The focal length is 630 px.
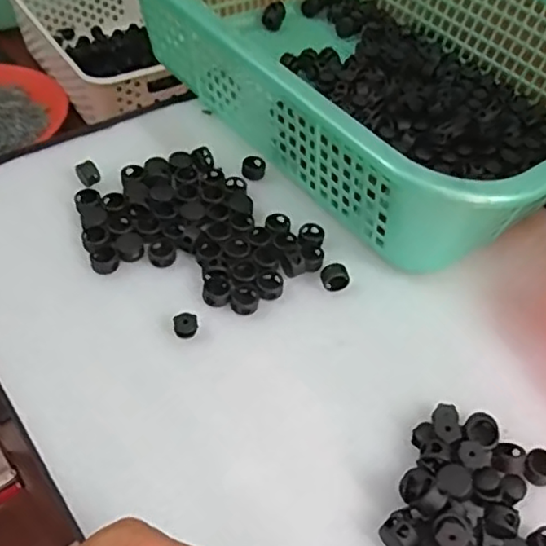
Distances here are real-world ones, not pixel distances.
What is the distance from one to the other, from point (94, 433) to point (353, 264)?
7.41 inches

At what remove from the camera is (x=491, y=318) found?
0.386m

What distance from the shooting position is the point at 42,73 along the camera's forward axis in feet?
2.878

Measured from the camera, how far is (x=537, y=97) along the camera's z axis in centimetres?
53.2

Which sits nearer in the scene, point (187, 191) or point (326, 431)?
point (326, 431)

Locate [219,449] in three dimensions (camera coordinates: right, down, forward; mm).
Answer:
(-27, 92, 327)

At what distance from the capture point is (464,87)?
1.737ft

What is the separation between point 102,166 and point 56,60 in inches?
20.86

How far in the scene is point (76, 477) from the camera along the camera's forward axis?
0.313 meters

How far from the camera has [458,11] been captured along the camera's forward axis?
1.896 ft

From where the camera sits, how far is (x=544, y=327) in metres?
0.386

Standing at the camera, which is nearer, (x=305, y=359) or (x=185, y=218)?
(x=305, y=359)

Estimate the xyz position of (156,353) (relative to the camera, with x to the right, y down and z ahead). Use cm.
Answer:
(-6.6, 4.6, 36.0)

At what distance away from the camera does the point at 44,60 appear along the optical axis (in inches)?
34.91

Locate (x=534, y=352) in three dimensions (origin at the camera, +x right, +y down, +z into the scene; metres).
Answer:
(0.159, 0.048, 0.374)

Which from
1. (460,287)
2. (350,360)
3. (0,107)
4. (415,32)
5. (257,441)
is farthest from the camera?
(0,107)

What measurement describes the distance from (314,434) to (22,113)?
0.654m

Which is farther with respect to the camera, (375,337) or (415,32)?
(415,32)

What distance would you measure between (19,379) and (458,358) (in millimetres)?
247

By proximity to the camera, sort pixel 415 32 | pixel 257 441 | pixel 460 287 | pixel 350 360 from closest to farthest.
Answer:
pixel 257 441 < pixel 350 360 < pixel 460 287 < pixel 415 32

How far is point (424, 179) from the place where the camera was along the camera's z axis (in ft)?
1.053

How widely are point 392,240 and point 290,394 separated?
0.115 metres

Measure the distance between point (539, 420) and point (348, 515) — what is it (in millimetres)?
127
